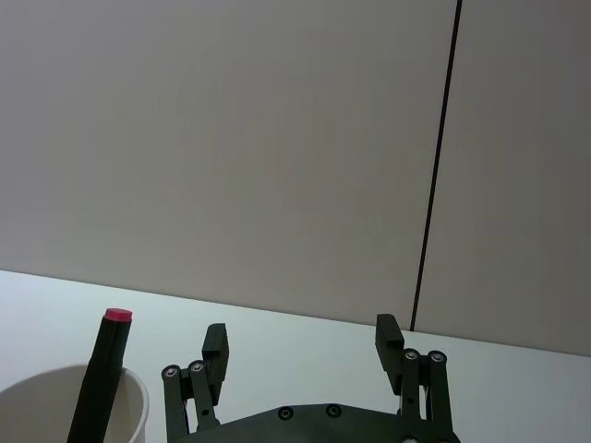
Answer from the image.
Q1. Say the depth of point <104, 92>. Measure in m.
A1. Roughly 0.415 m from the viewpoint.

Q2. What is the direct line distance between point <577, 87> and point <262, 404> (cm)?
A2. Around 38.8 cm.

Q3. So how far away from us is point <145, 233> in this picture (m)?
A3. Its depth is about 0.472 m.

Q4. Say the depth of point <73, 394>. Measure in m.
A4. That's 0.210 m.

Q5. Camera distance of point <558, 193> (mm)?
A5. It's about 335 mm away.

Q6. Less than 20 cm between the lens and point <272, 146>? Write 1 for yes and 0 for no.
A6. 0

